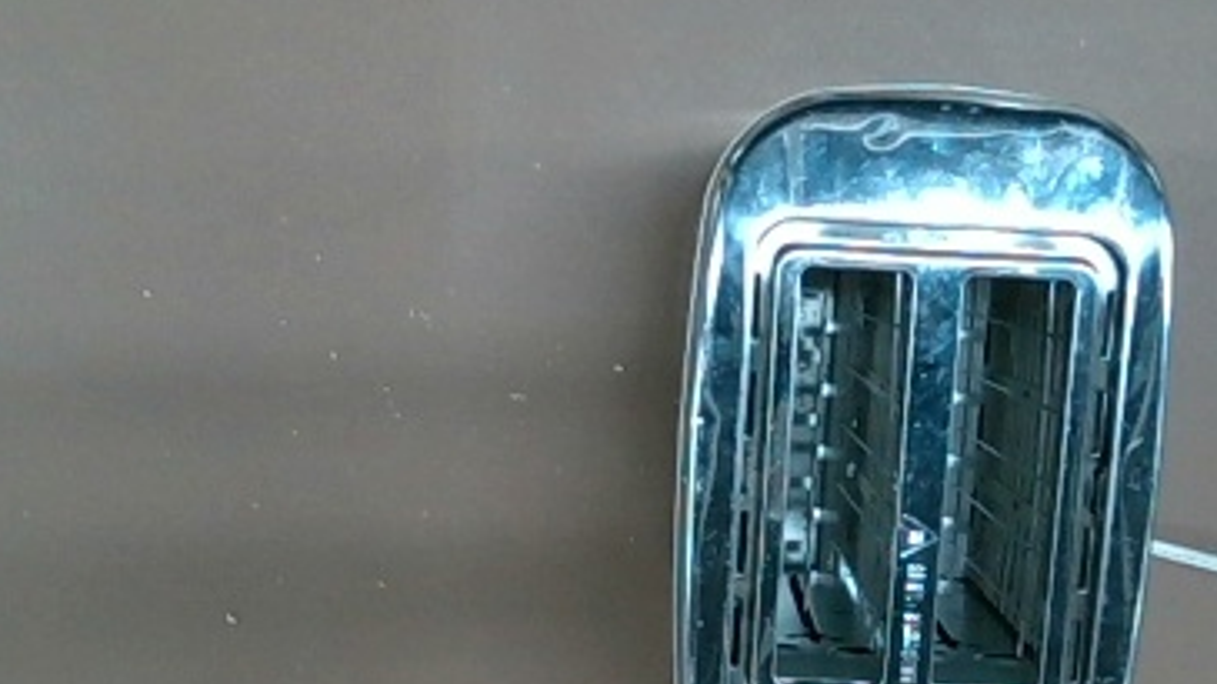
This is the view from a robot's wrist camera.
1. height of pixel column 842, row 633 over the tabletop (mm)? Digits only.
162
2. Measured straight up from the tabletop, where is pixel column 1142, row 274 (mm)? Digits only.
173
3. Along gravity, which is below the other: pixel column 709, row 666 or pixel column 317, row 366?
pixel column 317, row 366
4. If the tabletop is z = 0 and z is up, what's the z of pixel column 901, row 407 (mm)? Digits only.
173
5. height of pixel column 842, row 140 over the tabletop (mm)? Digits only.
174
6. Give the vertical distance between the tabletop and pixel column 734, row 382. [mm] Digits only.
175
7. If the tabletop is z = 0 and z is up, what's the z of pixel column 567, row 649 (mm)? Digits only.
0
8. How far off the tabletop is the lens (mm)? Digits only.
584
